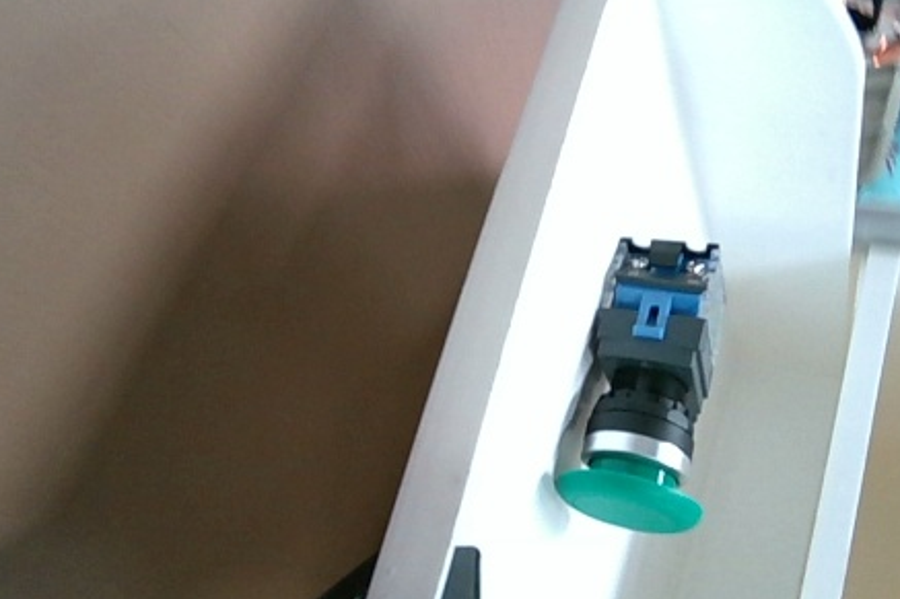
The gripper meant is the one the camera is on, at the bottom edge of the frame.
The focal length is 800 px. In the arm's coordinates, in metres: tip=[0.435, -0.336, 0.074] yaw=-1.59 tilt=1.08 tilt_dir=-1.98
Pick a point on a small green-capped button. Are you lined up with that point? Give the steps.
Small green-capped button: at (629, 492)
Going straight down, the gripper lands at: (153, 472)
Error right in the image ≈ 0.056 m
Error up in the image ≈ -0.006 m
Image right, in the arm's axes = (cos(yaw), sin(yaw)) = (cos(-1.59), sin(-1.59)) = (-0.019, -1.000)
Image up, in the arm's axes = (-sin(yaw), cos(yaw)) = (1.000, -0.019)
Move = error right · image right + error up · image up = 0.056 · (-0.019, -1.000) + (-0.006) · (1.000, -0.019) = (-0.007, -0.056) m
New position = tip + move = (0.435, -0.336) + (-0.007, -0.056) = (0.428, -0.392) m
Length of the move = √((-0.007)² + (-0.056)²) = 0.056 m
Lined up (within 0.02 m)? 0.056 ≥ 0.02, so no
